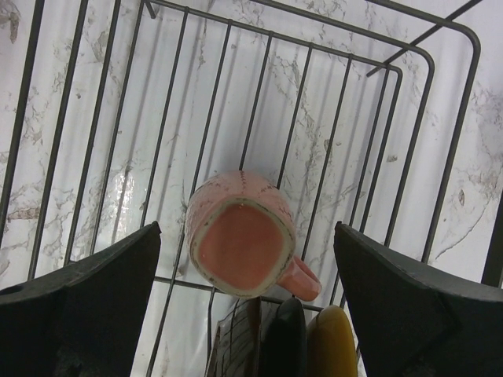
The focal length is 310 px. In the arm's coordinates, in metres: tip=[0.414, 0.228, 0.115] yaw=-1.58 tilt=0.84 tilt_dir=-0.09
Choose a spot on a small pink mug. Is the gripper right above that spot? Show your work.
Small pink mug: pixel (240, 228)
Going straight down, the gripper lands at: (246, 232)
Error right in the picture ≈ -0.004 m
Error up in the picture ≈ 0.004 m
Picture right, in the arm's axes = (cos(yaw), sin(yaw)) = (cos(-1.58), sin(-1.58)) = (-0.009, -1.000)
Picture up, in the arm's axes = (-sin(yaw), cos(yaw)) = (1.000, -0.009)
Move = error right × picture right + error up × picture up = -0.004 × (-0.009, -1.000) + 0.004 × (1.000, -0.009) = (0.004, 0.004) m
New position = tip + move = (0.414, 0.228) + (0.004, 0.004) = (0.418, 0.232) m
Length of the move = √(0.004² + 0.004²) = 0.006 m
Lined up (within 0.02 m)? 0.006 < 0.02, so yes
